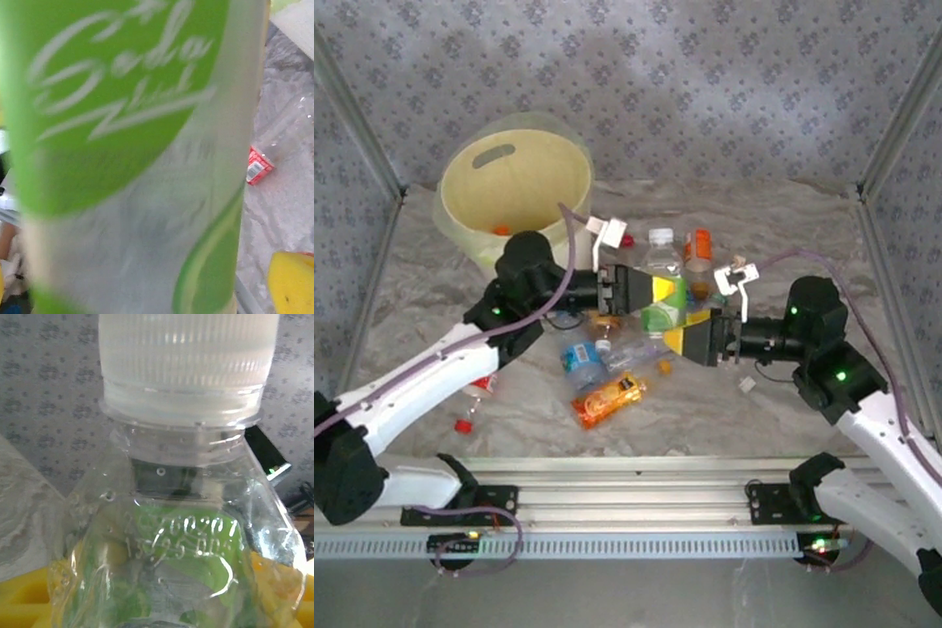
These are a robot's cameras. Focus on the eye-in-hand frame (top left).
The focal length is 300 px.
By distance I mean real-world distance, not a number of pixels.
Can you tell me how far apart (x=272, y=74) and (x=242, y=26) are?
2.099 ft

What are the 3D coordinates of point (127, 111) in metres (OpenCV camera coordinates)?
(-0.006, -0.010, 0.063)

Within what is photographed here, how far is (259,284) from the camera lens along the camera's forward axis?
422 millimetres

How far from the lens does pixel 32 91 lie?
5.9 centimetres

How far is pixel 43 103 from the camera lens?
59 millimetres

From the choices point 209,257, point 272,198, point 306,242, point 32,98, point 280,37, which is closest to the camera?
point 32,98

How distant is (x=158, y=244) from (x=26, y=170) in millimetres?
36

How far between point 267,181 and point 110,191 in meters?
0.481

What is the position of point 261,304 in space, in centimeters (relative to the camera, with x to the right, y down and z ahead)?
(13.4, 19.1, 40.5)

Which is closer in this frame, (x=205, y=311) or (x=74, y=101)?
(x=74, y=101)

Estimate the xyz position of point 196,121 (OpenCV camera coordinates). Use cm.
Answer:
(0.9, -0.8, 6.8)

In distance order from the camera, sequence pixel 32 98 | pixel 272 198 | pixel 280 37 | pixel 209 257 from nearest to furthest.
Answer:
1. pixel 32 98
2. pixel 209 257
3. pixel 272 198
4. pixel 280 37

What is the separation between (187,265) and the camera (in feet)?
0.259

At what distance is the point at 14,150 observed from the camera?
62 millimetres

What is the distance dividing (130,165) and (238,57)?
0.034 m

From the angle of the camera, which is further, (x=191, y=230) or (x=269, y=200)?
(x=269, y=200)

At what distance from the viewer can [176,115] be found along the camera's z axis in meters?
0.066

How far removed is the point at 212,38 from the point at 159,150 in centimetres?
2.6

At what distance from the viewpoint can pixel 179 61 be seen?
6.4 cm

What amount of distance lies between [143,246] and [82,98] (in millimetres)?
38

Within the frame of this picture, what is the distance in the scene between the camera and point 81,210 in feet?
0.219

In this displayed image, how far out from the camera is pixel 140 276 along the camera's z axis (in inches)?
2.95

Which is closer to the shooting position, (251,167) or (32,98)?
(32,98)
